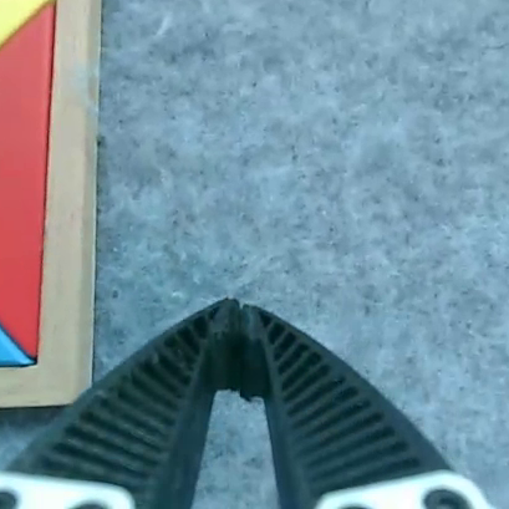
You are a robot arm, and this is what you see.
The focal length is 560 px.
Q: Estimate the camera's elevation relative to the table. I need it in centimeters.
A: 13.9 cm
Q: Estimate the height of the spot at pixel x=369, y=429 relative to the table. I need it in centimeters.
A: 4.5 cm
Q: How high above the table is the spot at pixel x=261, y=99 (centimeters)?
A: 0.0 cm
